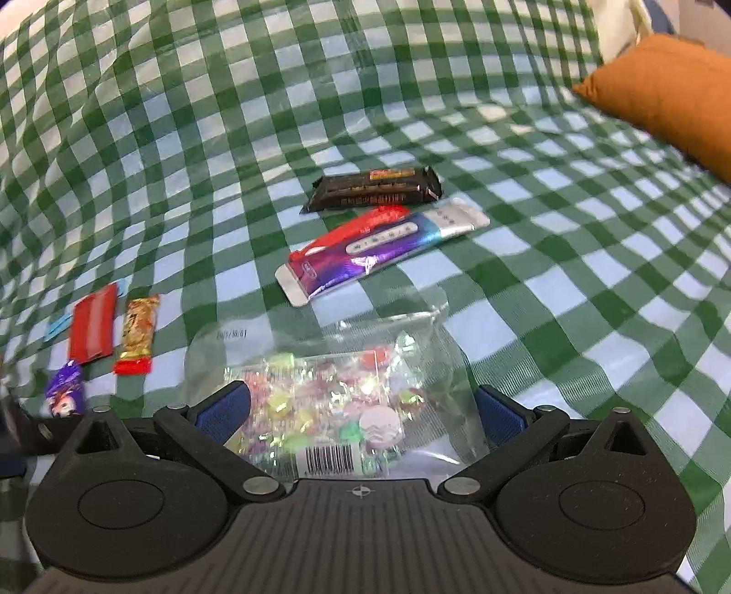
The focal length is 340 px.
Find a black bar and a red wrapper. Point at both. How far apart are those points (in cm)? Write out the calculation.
Black bar: pixel (374, 188), depth ≈ 27.9 cm
Red wrapper: pixel (374, 220), depth ≈ 26.4 cm
Offset in the image plane ≈ 3.2 cm
Depth offset = 27.9 − 26.4 = 1.5 cm
Total distance = √(offset in the image plane² + depth offset²) = √(3.2² + 1.5²) = 3.5 cm
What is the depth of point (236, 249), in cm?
26.3
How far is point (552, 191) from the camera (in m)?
0.269
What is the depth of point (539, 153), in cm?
32.2
